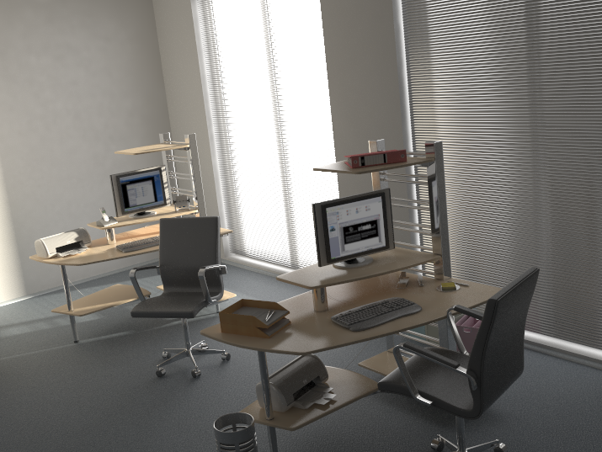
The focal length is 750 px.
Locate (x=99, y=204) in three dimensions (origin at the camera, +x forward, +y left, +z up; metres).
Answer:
(8.02, 2.18, 0.24)

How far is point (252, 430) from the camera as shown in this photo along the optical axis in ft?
12.4

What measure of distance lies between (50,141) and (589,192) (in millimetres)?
5296

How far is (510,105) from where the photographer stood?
4963mm

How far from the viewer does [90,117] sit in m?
7.84

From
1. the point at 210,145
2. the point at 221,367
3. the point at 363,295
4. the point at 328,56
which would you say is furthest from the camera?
the point at 210,145

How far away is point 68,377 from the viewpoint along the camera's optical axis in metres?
5.51

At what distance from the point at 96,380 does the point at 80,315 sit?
79 cm

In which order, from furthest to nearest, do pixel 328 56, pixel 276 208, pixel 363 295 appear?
pixel 276 208 → pixel 328 56 → pixel 363 295

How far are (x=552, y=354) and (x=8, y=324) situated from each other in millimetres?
4746

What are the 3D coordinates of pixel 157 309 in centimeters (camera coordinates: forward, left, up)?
(515, 100, -58)

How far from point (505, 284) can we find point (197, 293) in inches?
87.6

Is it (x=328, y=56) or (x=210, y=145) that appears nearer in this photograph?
(x=328, y=56)

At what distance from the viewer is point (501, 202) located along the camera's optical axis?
5201 millimetres

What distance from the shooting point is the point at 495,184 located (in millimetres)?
5206

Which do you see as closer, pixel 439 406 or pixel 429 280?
pixel 439 406

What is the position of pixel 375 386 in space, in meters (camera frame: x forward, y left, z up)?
(4.24, -0.42, -0.90)

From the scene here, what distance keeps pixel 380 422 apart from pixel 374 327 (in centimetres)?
82

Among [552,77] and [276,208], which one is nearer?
[552,77]

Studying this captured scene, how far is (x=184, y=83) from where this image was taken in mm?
7991

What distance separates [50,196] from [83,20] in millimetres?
1870

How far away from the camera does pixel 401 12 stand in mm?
5524

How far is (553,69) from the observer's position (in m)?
4.66
